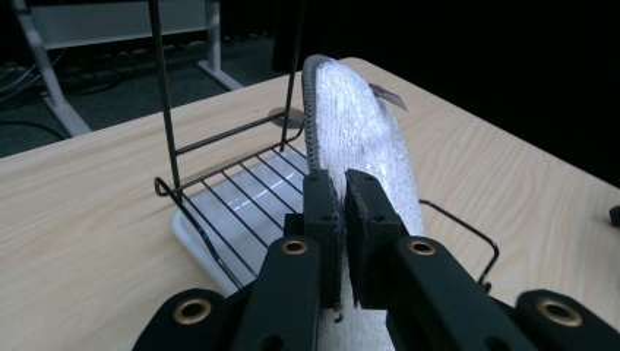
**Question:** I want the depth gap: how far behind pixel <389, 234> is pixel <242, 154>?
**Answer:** 0.24 meters

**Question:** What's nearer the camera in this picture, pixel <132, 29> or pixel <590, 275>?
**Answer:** pixel <590, 275>

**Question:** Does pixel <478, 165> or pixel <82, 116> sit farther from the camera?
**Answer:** pixel <82, 116>

